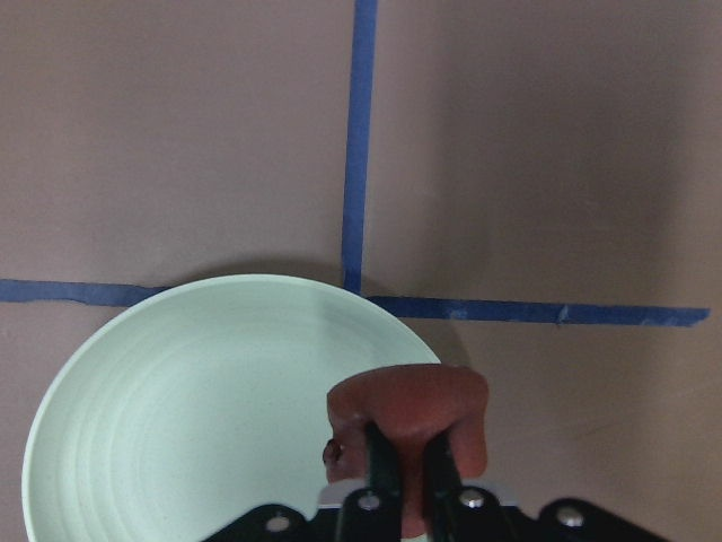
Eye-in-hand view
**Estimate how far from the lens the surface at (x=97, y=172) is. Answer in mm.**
230mm

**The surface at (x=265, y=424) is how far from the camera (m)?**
0.248m

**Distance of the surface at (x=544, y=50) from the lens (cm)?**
24.1cm

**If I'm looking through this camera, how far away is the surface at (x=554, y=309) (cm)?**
26.0cm

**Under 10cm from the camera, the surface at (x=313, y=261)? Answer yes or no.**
no

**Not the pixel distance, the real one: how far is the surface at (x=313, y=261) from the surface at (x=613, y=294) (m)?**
0.150m

